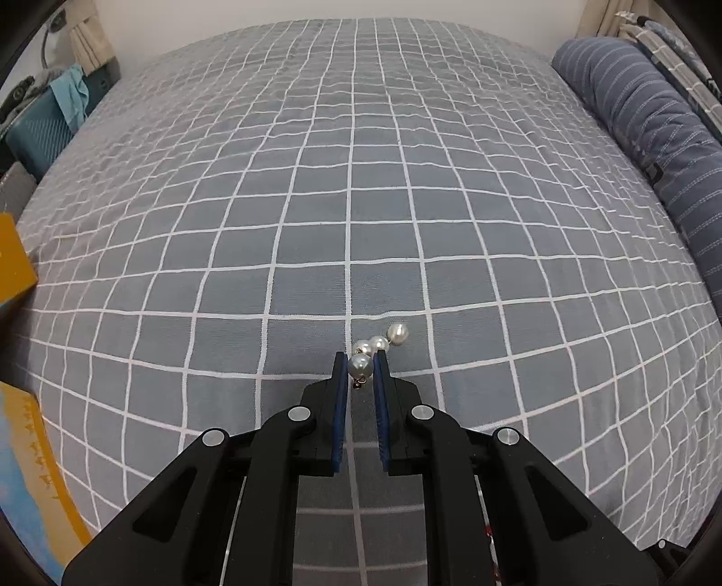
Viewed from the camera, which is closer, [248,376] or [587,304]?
[248,376]

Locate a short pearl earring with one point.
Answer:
[381,344]

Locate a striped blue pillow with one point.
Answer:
(654, 134)

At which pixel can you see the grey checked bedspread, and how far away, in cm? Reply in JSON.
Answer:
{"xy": [315, 203], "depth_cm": 20.7}

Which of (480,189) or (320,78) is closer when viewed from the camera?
(480,189)

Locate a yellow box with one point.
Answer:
[13,261]

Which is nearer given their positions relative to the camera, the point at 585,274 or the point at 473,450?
the point at 473,450

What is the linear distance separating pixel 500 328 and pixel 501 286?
1.28 inches

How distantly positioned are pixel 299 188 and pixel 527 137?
328 millimetres

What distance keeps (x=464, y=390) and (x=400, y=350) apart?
43mm

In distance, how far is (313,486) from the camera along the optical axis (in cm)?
11.3

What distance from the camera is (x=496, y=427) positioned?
127mm

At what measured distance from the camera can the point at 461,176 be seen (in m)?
0.230

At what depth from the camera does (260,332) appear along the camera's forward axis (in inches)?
6.08

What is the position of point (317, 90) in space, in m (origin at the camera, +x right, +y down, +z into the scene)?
(-0.063, -0.303, 0.324)

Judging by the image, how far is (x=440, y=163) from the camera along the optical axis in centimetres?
24.0

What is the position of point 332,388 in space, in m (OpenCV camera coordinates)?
(-0.010, 0.032, 0.093)

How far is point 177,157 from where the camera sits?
0.256 m

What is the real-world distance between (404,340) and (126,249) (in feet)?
0.825

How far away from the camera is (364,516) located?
105 mm

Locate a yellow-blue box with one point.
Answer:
(31,473)

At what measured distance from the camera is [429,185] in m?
0.221
